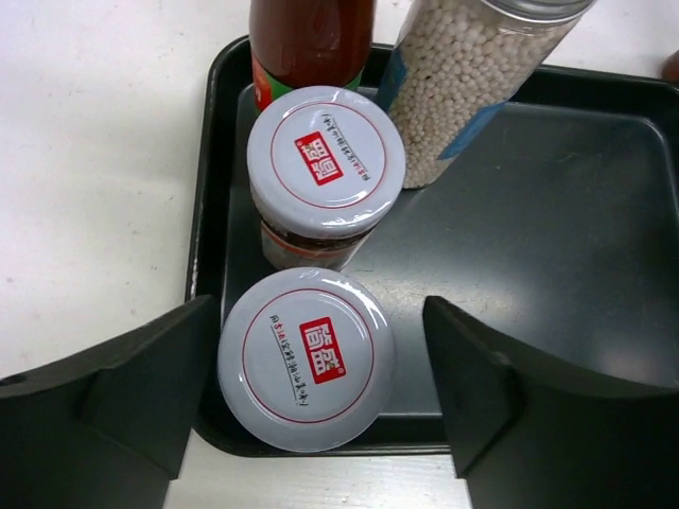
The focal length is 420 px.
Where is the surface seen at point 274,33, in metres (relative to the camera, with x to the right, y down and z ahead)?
(-0.022, -0.087, 0.157)

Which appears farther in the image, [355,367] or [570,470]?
[355,367]

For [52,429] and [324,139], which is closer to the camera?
[52,429]

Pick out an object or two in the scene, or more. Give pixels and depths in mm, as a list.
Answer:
- tray (552, 223): 273 mm
- grey-capped cylinder (467, 86): 165 mm

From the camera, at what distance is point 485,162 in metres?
0.276

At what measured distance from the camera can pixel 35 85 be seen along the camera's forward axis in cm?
24.7

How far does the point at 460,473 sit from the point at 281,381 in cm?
5.9

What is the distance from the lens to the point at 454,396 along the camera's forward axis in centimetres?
11.6

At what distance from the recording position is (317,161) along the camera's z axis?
0.156 meters

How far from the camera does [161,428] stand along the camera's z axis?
10.6 cm

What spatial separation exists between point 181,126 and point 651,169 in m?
0.327

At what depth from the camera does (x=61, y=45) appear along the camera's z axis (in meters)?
0.256

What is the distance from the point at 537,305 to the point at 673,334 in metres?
0.096

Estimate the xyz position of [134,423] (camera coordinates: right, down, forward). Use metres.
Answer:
(-0.044, 0.036, 0.092)

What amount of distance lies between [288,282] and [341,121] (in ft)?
0.222

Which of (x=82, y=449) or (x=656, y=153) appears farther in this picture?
(x=656, y=153)

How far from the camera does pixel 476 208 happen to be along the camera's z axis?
267 millimetres

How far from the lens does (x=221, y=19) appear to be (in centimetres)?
27.6
